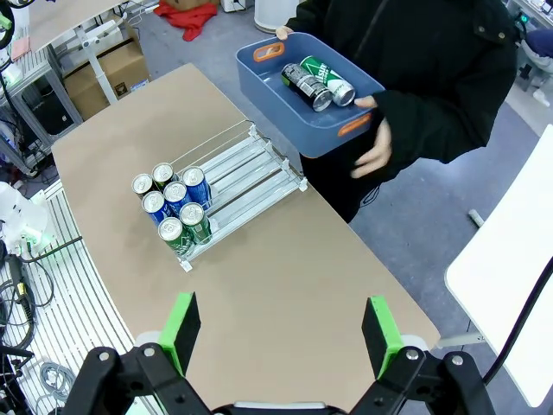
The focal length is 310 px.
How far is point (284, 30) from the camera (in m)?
0.619
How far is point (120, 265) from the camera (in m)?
0.717
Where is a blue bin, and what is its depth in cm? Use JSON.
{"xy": [315, 133], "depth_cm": 52.4}
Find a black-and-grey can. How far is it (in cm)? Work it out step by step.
Pixel: (298, 79)
Edges: (299, 94), (315, 76)
Size in pixels = √((315 − 299)² + (94 − 76)²) = 24 px
Actual size ≈ 5.0 cm
Distance from the camera = focal length × actual size / size in pixels = 310 × 5.0 / 24 = 64.6 cm
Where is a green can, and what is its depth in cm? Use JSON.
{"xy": [342, 90], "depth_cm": 58.1}
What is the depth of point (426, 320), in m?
0.682
